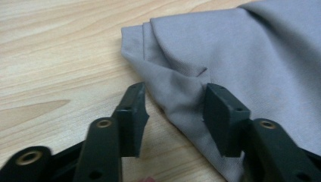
### How far away from the viewer does the cloth at x=234, y=45 sit?
~12.7 centimeters.

### Is the camera closer to the point at x=153, y=132 than to the point at x=274, y=125?
Nope.

### Estimate the distance from the camera to the point at x=207, y=26.
~13.2 centimeters.

